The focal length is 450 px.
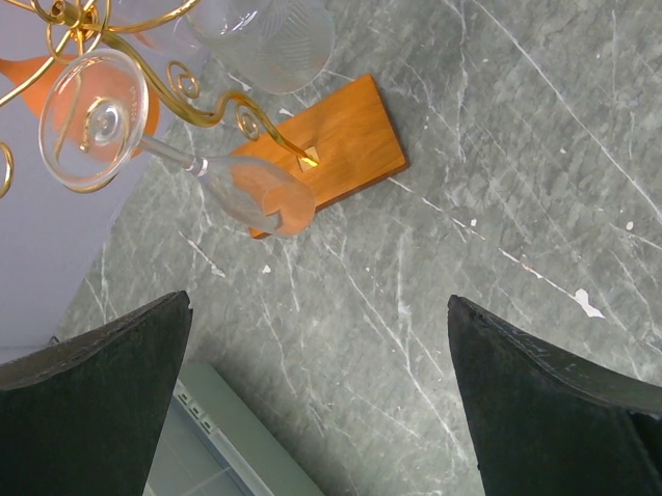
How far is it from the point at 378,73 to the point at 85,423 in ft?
1.710

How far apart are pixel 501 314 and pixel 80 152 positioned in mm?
397

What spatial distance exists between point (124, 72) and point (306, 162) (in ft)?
1.092

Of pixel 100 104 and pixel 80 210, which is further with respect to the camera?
pixel 80 210

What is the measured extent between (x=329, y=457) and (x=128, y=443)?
1.504ft

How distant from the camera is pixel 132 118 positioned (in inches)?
8.33

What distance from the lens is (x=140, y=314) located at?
11.8 cm

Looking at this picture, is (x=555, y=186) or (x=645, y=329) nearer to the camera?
(x=645, y=329)

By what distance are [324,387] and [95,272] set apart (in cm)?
42.3

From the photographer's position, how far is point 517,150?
464mm

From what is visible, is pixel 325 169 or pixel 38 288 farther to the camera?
pixel 38 288

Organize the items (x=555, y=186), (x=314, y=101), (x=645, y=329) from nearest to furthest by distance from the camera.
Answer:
1. (x=645, y=329)
2. (x=555, y=186)
3. (x=314, y=101)

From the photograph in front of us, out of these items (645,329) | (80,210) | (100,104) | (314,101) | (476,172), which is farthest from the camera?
(80,210)

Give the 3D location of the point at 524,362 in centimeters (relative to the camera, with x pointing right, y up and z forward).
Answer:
(3.9, -2.3, 8.9)

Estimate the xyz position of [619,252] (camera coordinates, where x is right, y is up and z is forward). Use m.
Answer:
(0.273, -0.004, 0.418)

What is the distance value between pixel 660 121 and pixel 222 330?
1.761ft

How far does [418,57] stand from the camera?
0.517 m

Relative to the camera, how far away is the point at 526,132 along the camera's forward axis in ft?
1.516

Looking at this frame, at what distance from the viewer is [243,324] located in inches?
22.90

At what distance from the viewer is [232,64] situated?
27.6 centimetres

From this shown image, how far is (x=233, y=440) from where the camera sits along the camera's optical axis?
0.457 metres

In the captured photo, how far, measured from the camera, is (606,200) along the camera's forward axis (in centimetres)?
42.7

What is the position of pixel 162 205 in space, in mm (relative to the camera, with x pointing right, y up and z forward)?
(-246, 62, 658)
